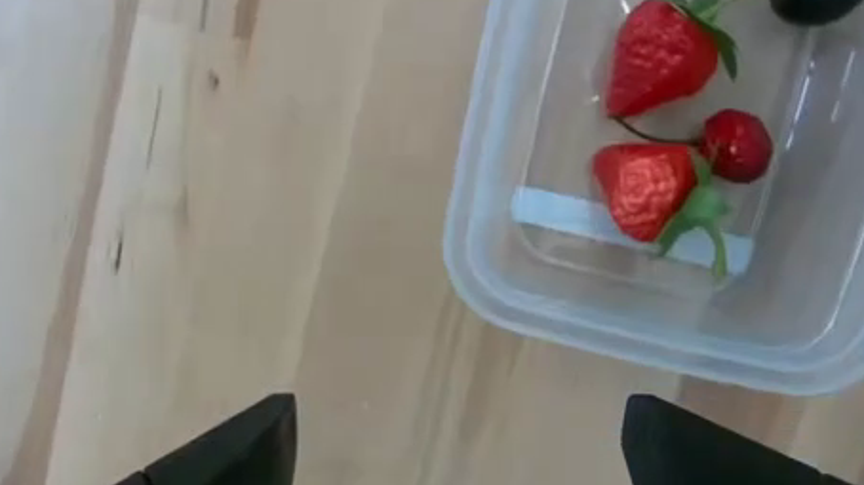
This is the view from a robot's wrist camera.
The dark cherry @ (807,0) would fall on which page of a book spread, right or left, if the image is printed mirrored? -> Left
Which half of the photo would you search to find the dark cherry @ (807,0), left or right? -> Right
